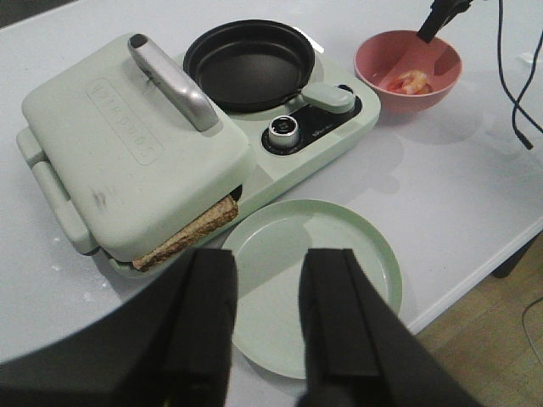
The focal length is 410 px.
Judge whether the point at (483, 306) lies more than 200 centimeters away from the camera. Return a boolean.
False

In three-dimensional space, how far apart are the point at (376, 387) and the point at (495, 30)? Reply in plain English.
Straight-line distance, the point at (376, 387) to the point at (495, 30): 72.8 centimeters.

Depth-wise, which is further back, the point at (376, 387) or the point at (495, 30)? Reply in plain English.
Measured from the camera, the farther of the point at (376, 387) and the point at (495, 30) is the point at (495, 30).

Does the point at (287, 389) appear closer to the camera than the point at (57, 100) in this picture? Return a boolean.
True

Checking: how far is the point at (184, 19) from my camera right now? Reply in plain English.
From the lens, the point at (184, 19) is about 72.4 centimeters away.

